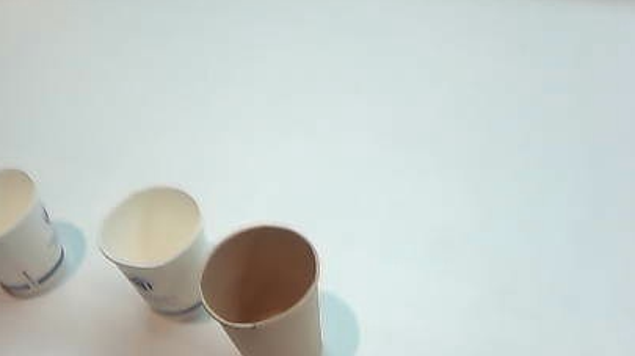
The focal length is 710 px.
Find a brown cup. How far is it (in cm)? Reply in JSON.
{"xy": [261, 275], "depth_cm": 48.8}
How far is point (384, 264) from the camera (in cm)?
52.5
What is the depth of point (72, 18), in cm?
87.9
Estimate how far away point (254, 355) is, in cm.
44.4
